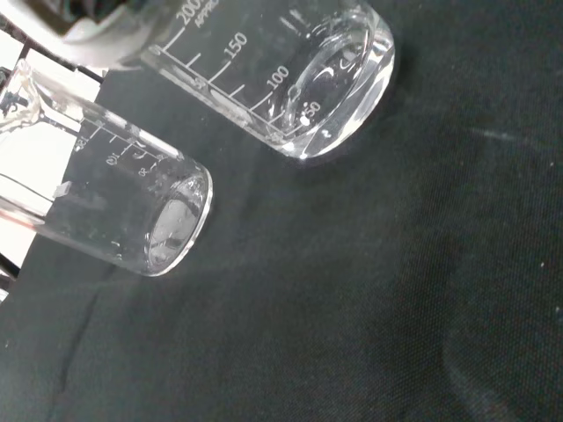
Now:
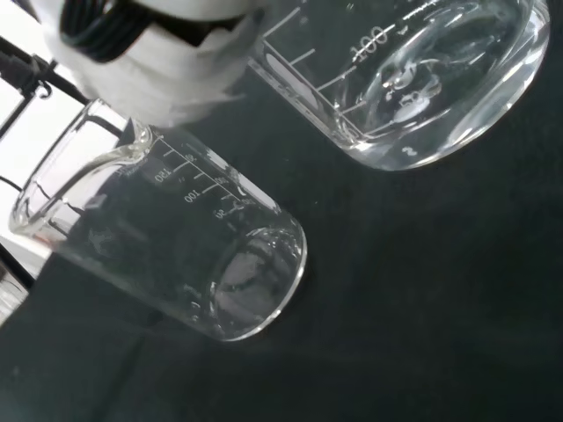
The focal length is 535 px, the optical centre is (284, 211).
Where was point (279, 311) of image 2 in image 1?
[192, 242]
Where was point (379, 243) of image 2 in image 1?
[260, 173]
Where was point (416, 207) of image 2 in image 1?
hidden
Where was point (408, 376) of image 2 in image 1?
[270, 265]
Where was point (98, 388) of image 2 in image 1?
[68, 337]
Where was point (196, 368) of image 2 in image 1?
[136, 302]
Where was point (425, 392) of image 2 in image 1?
[279, 273]
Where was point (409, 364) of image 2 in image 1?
[271, 256]
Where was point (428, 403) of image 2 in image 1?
[280, 280]
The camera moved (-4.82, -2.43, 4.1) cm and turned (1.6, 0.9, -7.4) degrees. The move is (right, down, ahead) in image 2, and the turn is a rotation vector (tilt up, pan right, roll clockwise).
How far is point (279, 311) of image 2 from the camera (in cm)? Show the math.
Match in image 1: (192, 242)
Lens distortion: small
Without the rotation = (192, 242) rotated by (-1.6, -0.9, 7.4) degrees = (179, 244)
Disparity in x = 179 - 279 = -100 px
Pixels from centre = 179 - 284 = -105 px
Depth = (focal length × move right - pixels from centre × move ahead) / disparity = (535 × (-4.82) - (-105) × 4.1) / (-100) = (-2578.7 - (-430.5)) / (-100) = -2148.2 / (-100) = 21.5 cm
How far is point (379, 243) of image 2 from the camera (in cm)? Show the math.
Match in image 1: (260, 173)
Lens distortion: small
Without the rotation = (260, 173) rotated by (-1.6, -0.9, 7.4) degrees = (256, 185)
Disparity in x = 256 - 379 = -123 px
Pixels from centre = 256 - 284 = -28 px
Depth = (focal length × move right - pixels from centre × move ahead) / disparity = (535 × (-4.82) - (-28) × 4.1) / (-123) = (-2578.7 - (-114.8)) / (-123) = -2463.9 / (-123) = 20.0 cm
